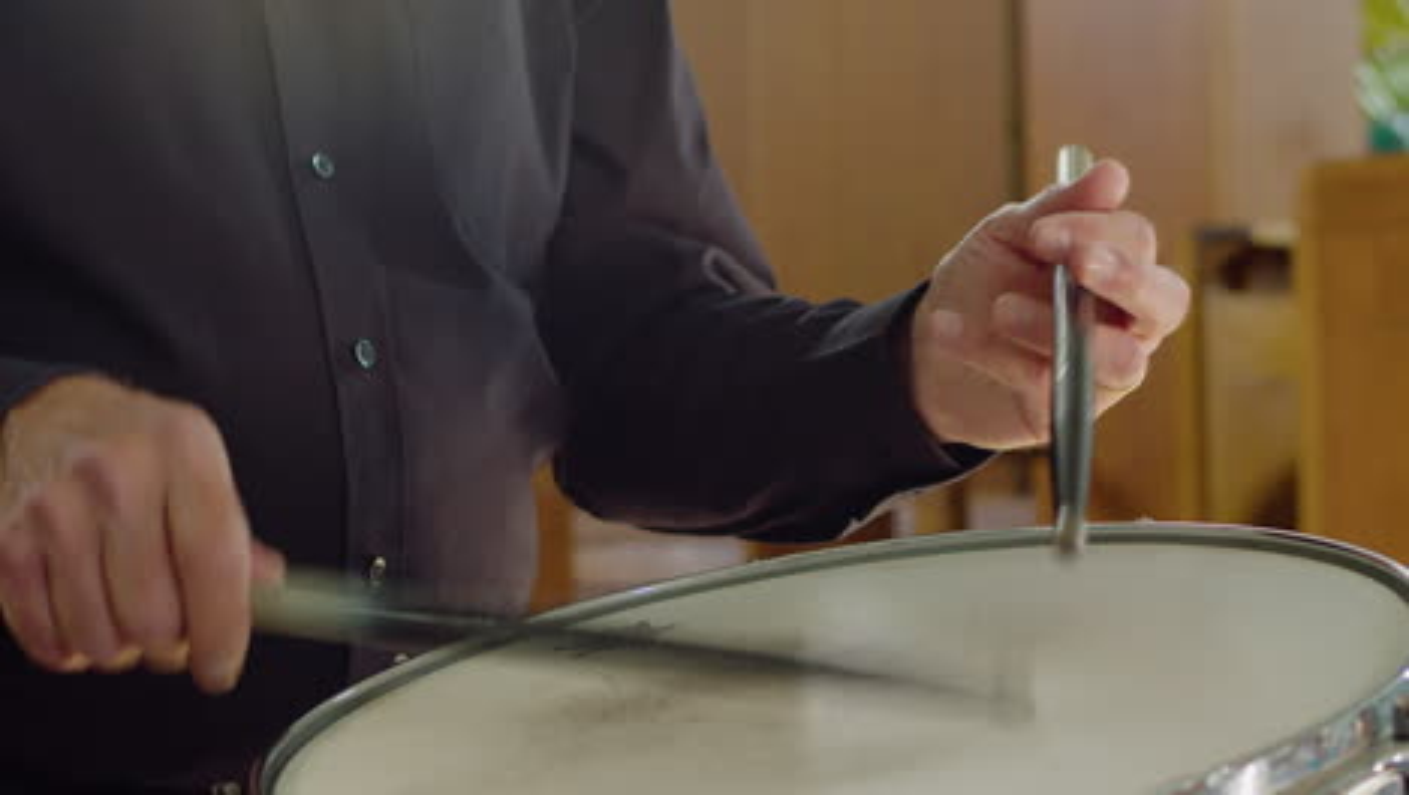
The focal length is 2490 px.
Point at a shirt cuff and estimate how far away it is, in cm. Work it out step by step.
Position in the image: (898, 408)
Edges: (874, 305), (925, 486)
Size in pixels = √((925 − 874)² + (486 − 305)²) = 188 px
True size ≈ 7.5 cm
Distance from the camera = focal length × true size ÷ size in pixels = 2490 × 7.5 ÷ 188 = 99.3 cm
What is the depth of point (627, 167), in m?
1.158
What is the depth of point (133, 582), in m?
0.735
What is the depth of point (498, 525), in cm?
107.2
